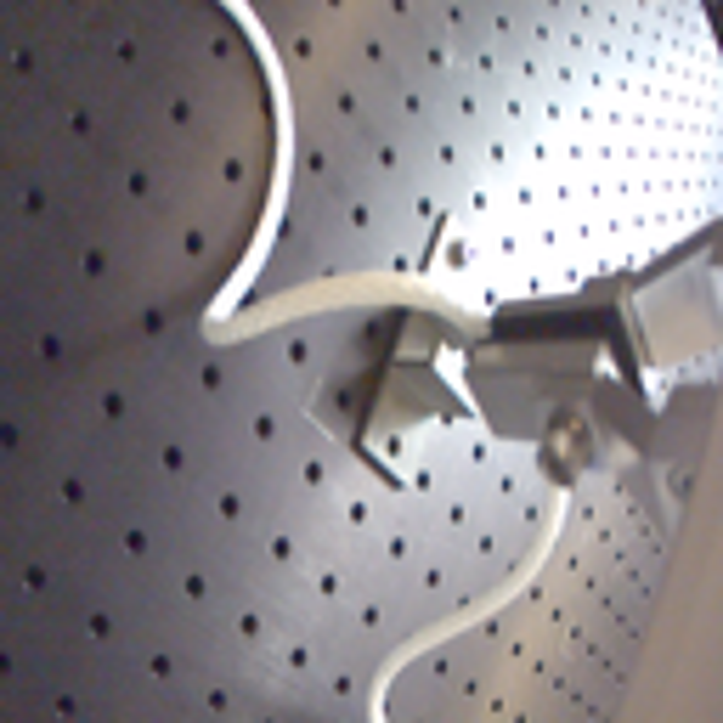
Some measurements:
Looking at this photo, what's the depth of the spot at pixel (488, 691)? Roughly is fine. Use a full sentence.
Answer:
Along the camera's viewing axis, the spot at pixel (488, 691) is 11 inches out.
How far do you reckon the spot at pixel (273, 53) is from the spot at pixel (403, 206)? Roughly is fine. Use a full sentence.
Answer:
The 3D distance between the spot at pixel (273, 53) and the spot at pixel (403, 206) comes to 3 inches.
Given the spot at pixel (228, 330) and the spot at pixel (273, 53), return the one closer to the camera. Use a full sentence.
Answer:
Comparing the spot at pixel (228, 330) with the spot at pixel (273, 53), the nearer to the camera is the spot at pixel (228, 330).
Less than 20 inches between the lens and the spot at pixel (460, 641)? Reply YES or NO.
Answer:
YES
